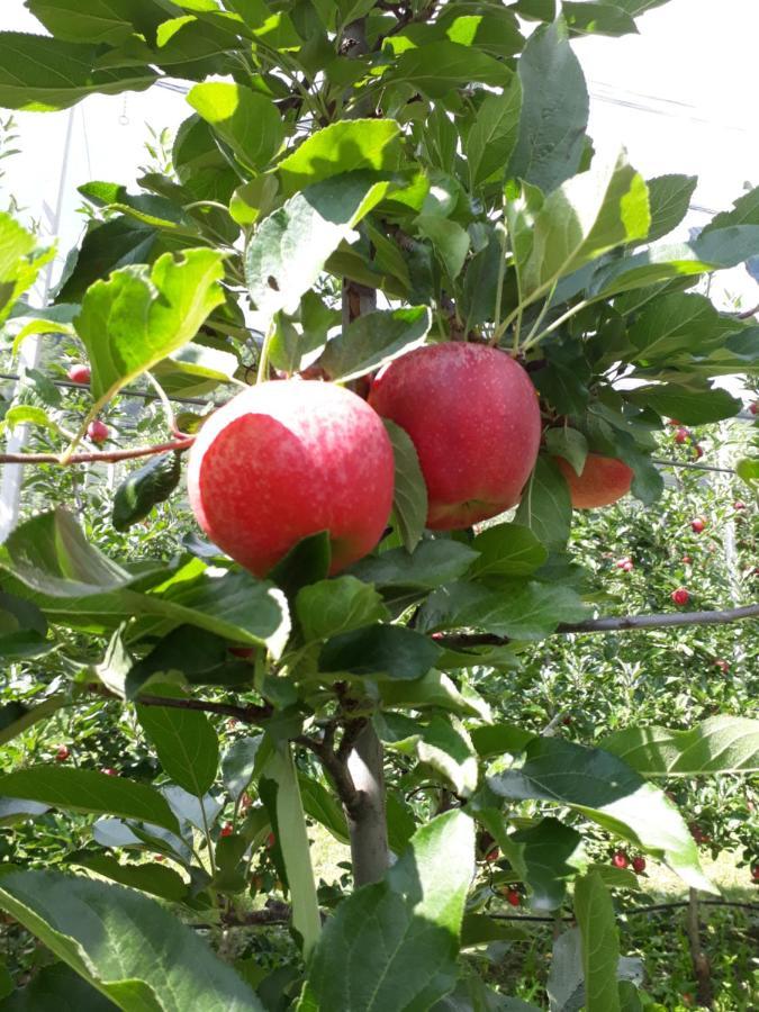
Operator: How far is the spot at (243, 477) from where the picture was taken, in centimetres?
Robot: About 53.1 centimetres from the camera.
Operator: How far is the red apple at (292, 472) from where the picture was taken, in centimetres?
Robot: About 52.9 centimetres from the camera.
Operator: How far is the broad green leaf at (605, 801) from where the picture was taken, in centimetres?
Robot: About 58.5 centimetres from the camera.
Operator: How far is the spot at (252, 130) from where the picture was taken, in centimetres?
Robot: About 63.5 centimetres from the camera.
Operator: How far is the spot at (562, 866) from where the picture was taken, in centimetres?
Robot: About 60.1 centimetres from the camera.
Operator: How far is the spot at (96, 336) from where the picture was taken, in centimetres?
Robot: About 50.4 centimetres from the camera.
